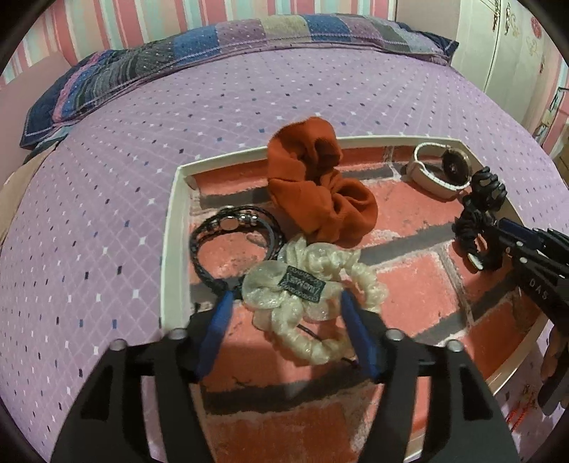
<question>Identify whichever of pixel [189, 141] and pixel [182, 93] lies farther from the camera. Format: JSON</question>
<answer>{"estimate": "pixel [182, 93]"}</answer>
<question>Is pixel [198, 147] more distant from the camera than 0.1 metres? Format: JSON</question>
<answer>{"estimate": true}</answer>
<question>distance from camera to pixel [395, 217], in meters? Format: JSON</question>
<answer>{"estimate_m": 0.171}</answer>
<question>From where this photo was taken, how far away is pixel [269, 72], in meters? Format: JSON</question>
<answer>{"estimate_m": 0.386}</answer>
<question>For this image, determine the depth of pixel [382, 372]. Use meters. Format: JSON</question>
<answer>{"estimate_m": 0.060}</answer>
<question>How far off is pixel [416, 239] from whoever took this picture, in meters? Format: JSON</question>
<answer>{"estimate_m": 0.159}</answer>
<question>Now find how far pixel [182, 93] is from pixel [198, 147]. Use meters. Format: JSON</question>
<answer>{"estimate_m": 0.265}</answer>
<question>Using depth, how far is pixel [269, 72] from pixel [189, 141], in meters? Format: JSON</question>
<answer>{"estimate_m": 0.287}</answer>
